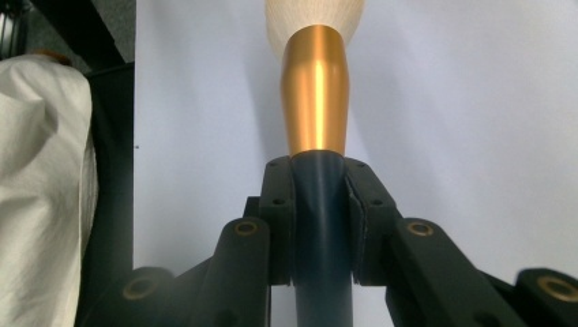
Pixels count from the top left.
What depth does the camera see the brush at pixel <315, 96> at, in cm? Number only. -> 8.5
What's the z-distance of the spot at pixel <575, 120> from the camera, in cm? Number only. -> 17.1
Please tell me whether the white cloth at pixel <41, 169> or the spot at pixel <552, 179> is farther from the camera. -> white cloth at pixel <41, 169>
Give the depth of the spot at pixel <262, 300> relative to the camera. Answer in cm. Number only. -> 4.9
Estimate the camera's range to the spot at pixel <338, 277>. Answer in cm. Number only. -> 7.1
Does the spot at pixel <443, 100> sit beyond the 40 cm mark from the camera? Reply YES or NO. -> NO
